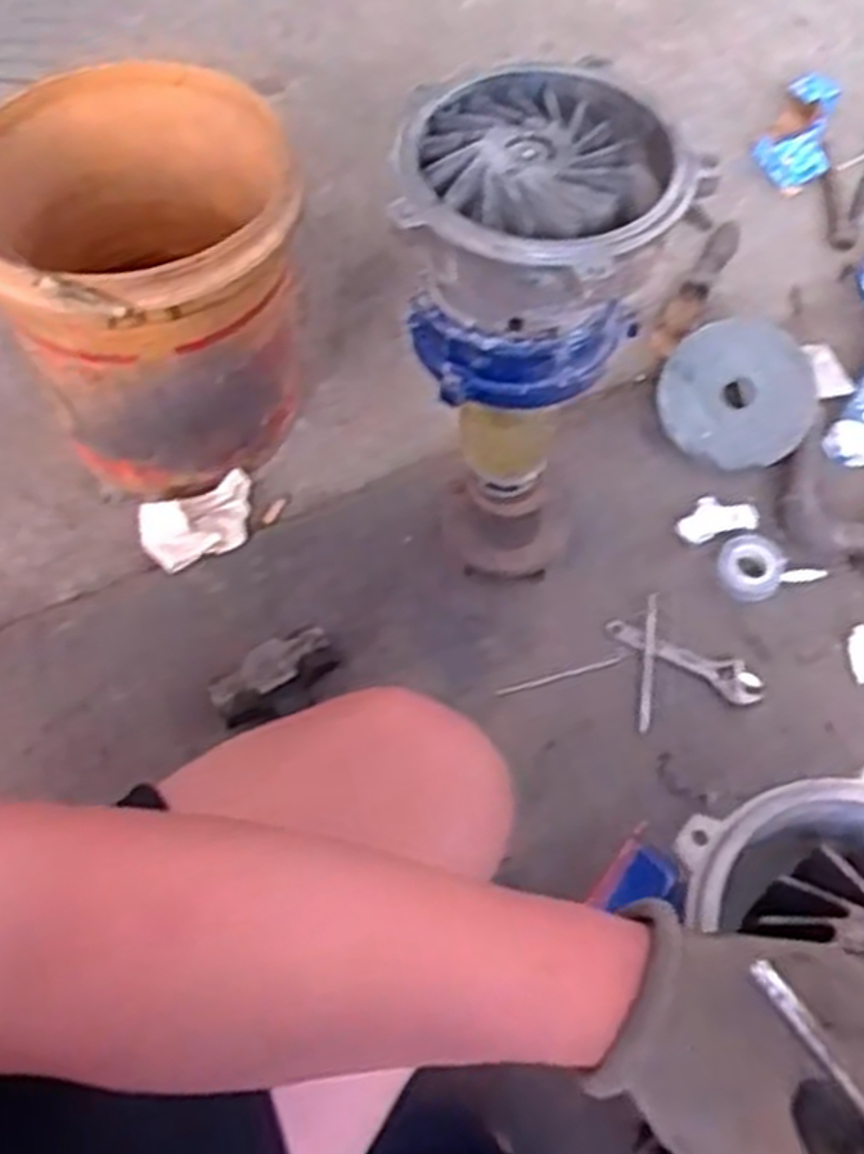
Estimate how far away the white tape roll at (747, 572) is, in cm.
110.9
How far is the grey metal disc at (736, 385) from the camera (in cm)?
119.1
